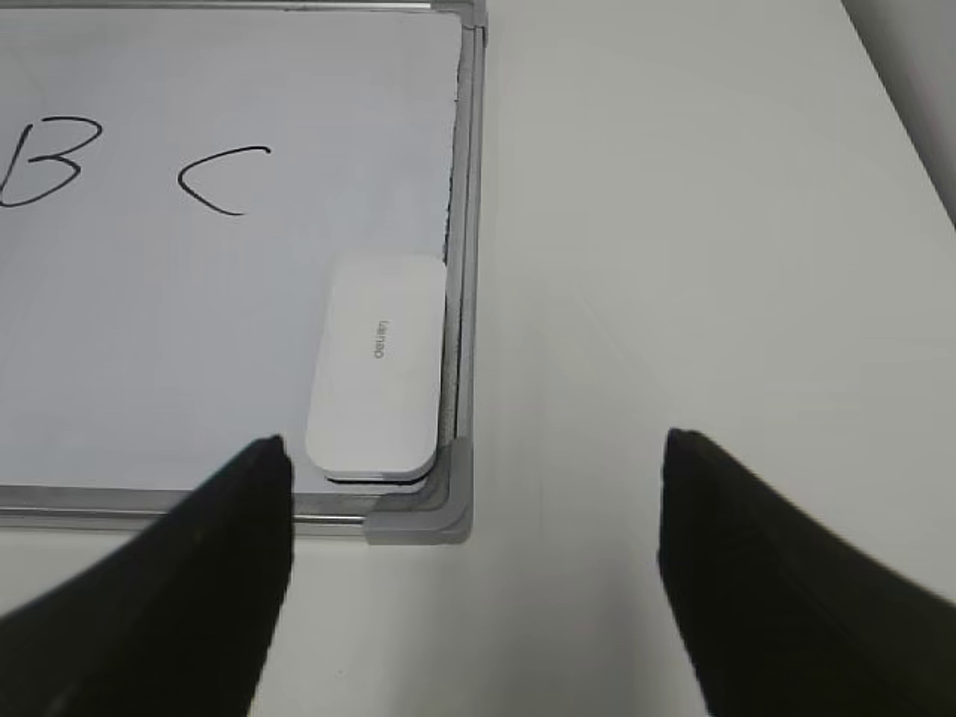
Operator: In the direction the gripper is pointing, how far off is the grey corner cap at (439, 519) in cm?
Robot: Approx. 16.5 cm
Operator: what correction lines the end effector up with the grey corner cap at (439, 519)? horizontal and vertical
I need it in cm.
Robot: Left: 1.3 cm, then down: 13.9 cm
